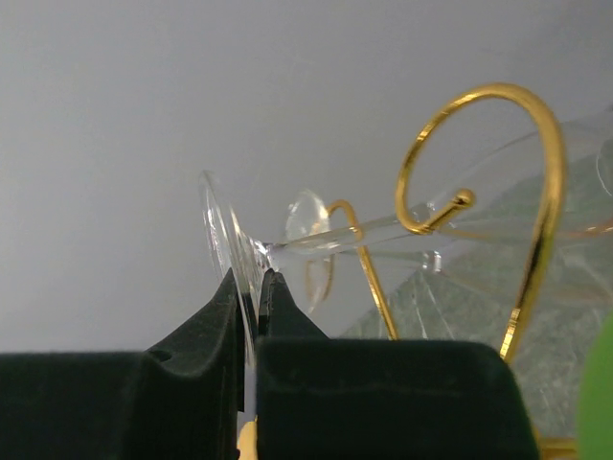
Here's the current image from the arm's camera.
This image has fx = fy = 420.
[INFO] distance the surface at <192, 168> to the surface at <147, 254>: 17.2 centimeters
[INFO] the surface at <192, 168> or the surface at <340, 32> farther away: the surface at <192, 168>
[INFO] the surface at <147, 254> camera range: 51.9 centimeters
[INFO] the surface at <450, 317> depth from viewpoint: 57.4 centimeters
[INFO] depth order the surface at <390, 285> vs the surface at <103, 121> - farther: the surface at <390, 285>
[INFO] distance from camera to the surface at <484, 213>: 36.8 centimeters
